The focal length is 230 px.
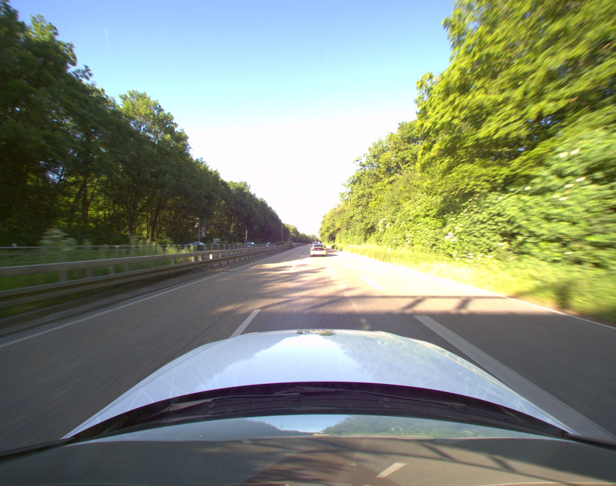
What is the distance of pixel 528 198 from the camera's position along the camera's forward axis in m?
8.06

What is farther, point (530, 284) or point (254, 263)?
point (254, 263)

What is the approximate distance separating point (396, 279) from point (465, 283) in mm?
2389

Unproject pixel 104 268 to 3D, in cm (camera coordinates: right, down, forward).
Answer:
(-647, 83, 718)

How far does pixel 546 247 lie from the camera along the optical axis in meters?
7.59

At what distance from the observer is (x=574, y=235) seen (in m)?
6.71

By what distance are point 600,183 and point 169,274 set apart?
14889mm

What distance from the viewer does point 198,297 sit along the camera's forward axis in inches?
263

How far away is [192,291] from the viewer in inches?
304

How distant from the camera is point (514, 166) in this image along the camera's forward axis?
8.18 metres

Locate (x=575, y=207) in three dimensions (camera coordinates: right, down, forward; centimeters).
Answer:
(775, -98, 679)

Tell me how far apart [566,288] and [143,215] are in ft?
142

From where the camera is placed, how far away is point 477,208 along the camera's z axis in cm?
1054

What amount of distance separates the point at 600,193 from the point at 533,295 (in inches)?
134

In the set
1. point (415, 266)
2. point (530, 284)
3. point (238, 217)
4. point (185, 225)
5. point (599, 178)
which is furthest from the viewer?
point (238, 217)

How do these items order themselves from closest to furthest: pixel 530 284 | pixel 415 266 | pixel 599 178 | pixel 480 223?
pixel 530 284
pixel 599 178
pixel 480 223
pixel 415 266

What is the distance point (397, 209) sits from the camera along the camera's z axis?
25.7 meters

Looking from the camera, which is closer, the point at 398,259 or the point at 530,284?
the point at 530,284

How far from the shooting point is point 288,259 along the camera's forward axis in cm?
2191

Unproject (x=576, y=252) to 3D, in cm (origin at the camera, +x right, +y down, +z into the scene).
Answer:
(717, 29, 626)

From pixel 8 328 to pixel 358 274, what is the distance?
10.4 meters

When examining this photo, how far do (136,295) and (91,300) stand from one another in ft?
3.86

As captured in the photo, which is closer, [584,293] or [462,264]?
[584,293]
